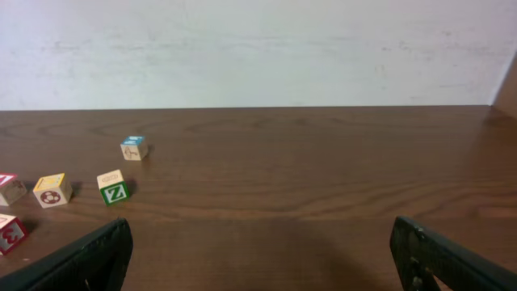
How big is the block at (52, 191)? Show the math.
Real size ≈ 4.1 cm
Endpoints: (49, 175), (56, 205)
Apparent size = √((56 - 49)² + (205 - 175)²) = 31 px
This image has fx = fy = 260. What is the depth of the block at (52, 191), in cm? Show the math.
Depth = focal length × real size / apparent size = 260 × 4.1 / 31 = 34.4 cm
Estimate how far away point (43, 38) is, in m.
0.534
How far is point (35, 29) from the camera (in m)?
0.526
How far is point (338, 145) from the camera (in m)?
0.468
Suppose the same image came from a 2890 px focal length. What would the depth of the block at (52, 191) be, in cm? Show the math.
Depth = focal length × real size / apparent size = 2890 × 4.1 / 31 = 382.2 cm
